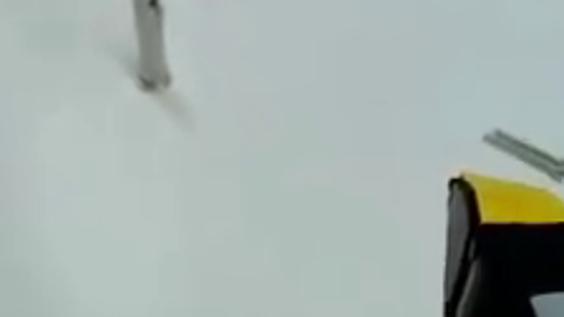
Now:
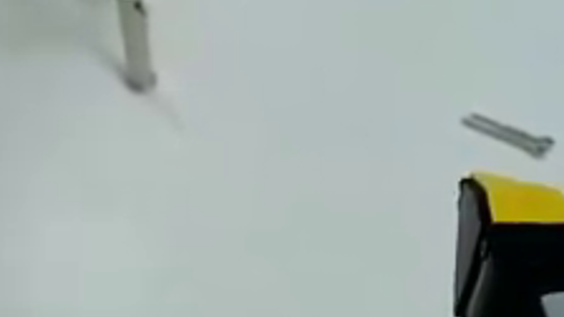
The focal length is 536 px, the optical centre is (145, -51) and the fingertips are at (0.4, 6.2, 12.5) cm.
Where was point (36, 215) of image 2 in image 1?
[43, 218]
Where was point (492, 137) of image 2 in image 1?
[515, 156]
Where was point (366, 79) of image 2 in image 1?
[386, 87]
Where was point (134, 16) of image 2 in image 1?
[149, 13]
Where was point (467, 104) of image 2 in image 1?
[486, 119]
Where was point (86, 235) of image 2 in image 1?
[92, 241]
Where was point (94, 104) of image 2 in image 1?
[106, 101]
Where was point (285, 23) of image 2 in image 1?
[306, 24]
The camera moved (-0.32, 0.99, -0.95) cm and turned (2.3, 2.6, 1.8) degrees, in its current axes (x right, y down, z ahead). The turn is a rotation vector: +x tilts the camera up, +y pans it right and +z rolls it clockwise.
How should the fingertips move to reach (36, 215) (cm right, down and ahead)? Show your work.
In image 1: (43, 218)
Lens distortion: large, but it has little effect on this depth
With the camera's turn undone = (43, 218) rotated by (-2.3, -2.6, -1.8) degrees = (24, 252)
Shift in y = 252 - 215 = 37 px
Pixels from centre = 252 - (-51) = 303 px
Depth = (focal length * move down - pixels from centre * move ahead) / shift = (536 * 0.99 - 303 * (-0.95)) / 37 = (530.64 - (-287.85)) / 37 = 818.49 / 37 = 22.1 cm
Right of the camera ~ -5.0 cm
Down from the camera ~ 12.2 cm
Offset = (right, down, depth) - fingertips = (-5.0, 12.2, 22.1) - (0.4, 6.2, 12.5) = (-5.4, 6.0, 9.6) cm
Would the fingertips close on that exact spot? no
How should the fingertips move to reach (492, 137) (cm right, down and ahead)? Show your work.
In image 1: (515, 156)
Lens distortion: too large to triangulate
Depth by eye ~ 22.5 cm
Right of the camera ~ 18.2 cm
Down from the camera ~ 9.9 cm
Offset = (right, down, depth) - fingertips = (18.2, 9.9, 22.5) - (0.4, 6.2, 12.5) = (17.8, 3.7, 10.0) cm
Would the fingertips close on that exact spot? no
